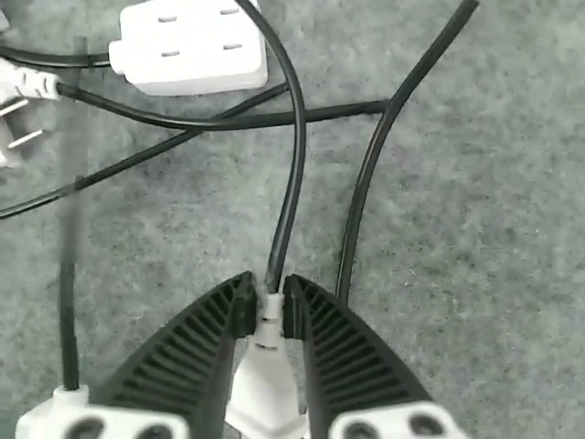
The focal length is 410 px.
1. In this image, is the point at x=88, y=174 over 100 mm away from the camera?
yep
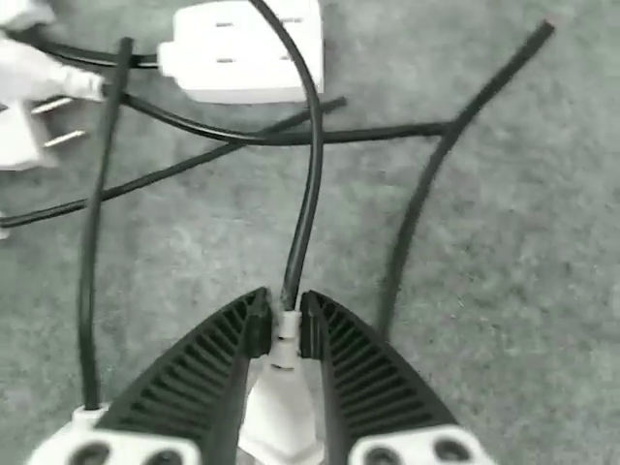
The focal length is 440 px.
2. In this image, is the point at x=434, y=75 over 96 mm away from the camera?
yep
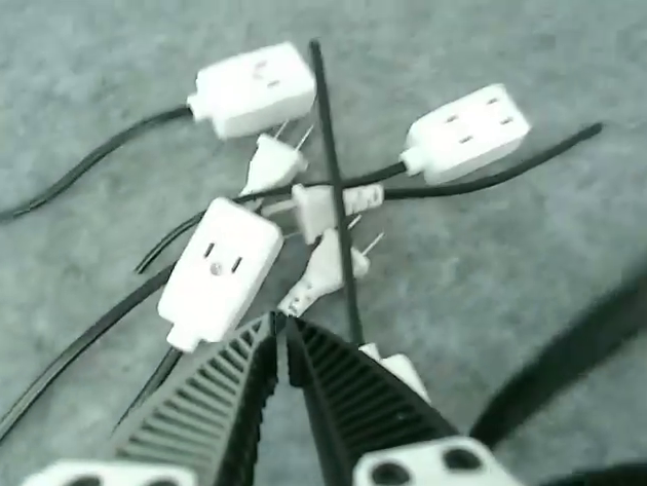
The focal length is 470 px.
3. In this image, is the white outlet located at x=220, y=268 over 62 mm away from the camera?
yep
